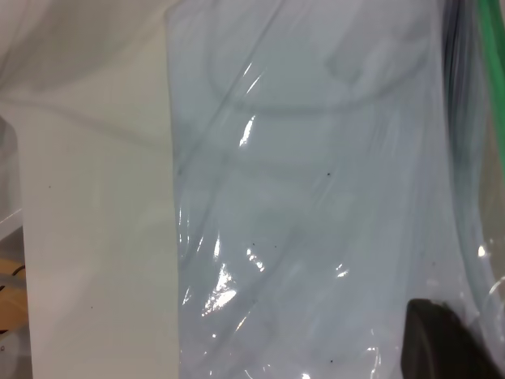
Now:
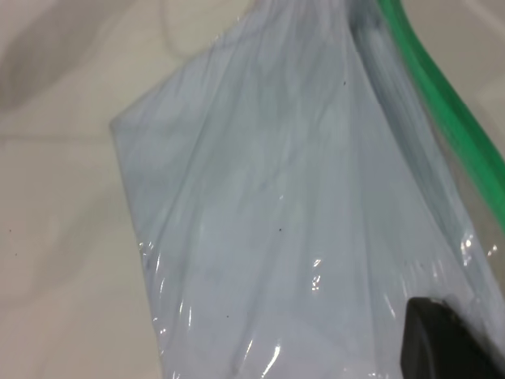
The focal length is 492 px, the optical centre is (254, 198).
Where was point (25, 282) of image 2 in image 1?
[69, 248]
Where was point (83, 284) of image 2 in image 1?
[132, 257]
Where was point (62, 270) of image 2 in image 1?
[109, 239]
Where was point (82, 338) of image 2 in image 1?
[131, 316]
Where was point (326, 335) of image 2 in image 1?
hidden
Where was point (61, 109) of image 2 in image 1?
[109, 57]
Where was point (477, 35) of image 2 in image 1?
out of view
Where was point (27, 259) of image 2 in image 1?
[71, 222]
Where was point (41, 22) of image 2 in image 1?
out of view
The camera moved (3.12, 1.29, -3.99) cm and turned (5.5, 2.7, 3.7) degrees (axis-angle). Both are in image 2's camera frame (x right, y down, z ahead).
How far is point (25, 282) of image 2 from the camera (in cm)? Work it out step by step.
In image 1: (69, 248)
Lens distortion: small
Without the rotation = (69, 248) rotated by (-5.5, -2.7, -3.7) degrees = (44, 311)
Disparity in y = 311 − 282 = 29 px
Pixels from centre = 311 − 198 = 113 px
Depth = (focal length × move down − pixels from centre × move ahead) / disparity = (492 × 1.29 − 113 × (-3.99)) / 29 = (634.68 − (-450.87)) / 29 = 1085.55 / 29 = 37.4 cm
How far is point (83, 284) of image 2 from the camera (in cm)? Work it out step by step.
In image 1: (132, 257)
Lens distortion: small
Without the rotation = (132, 257) rotated by (-5.5, -2.7, -3.7) degrees = (110, 315)
Disparity in y = 315 − 284 = 31 px
Pixels from centre = 315 − 198 = 117 px
Depth = (focal length × move down − pixels from centre × move ahead) / disparity = (492 × 1.29 − 117 × (-3.99)) / 31 = (634.68 − (-466.83)) / 31 = 1101.51 / 31 = 35.5 cm
